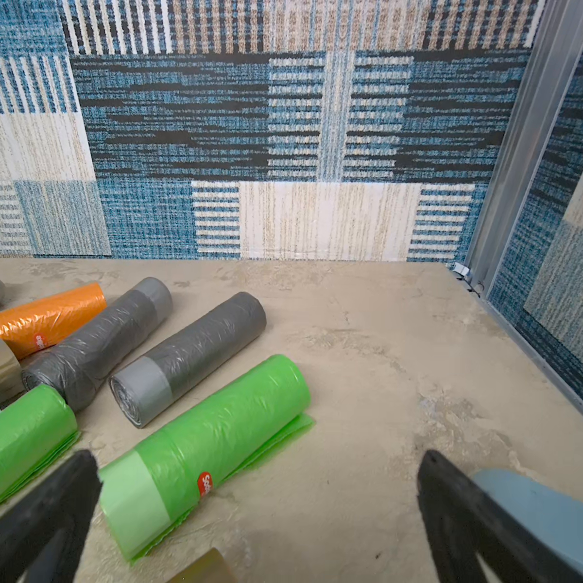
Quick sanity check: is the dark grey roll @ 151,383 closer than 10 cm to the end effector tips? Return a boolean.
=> false
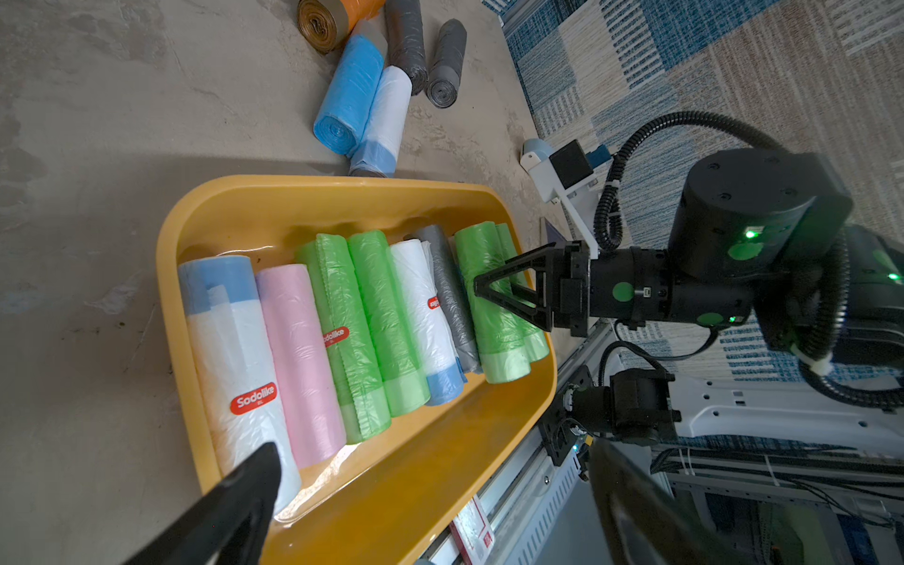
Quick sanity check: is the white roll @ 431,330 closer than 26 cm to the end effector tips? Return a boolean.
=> true
